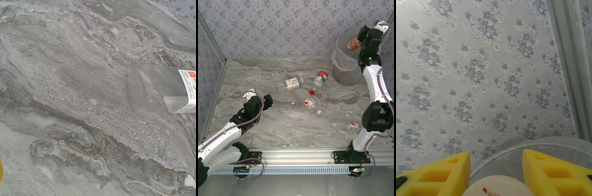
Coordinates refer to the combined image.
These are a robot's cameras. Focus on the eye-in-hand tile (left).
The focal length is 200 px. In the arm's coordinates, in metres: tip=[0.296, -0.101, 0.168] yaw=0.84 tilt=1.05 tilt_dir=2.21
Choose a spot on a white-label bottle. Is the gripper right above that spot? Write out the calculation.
White-label bottle: pixel (181, 92)
Going straight down, the gripper lands at: (53, 194)
Error right in the image ≈ 0.165 m
Error up in the image ≈ 0.138 m
Image right, in the arm's axes = (cos(yaw), sin(yaw)) = (cos(0.84), sin(0.84)) = (0.667, 0.745)
Image up, in the arm's axes = (-sin(yaw), cos(yaw)) = (-0.745, 0.667)
Move = error right × image right + error up × image up = 0.165 × (0.667, 0.745) + 0.138 × (-0.745, 0.667) = (0.007, 0.215) m
Target = tip + move = (0.296, -0.101) + (0.007, 0.215) = (0.303, 0.114) m
Length of the move = √(0.007² + 0.215²) = 0.215 m
Lined up (within 0.02 m)? 0.215 ≥ 0.02, so no
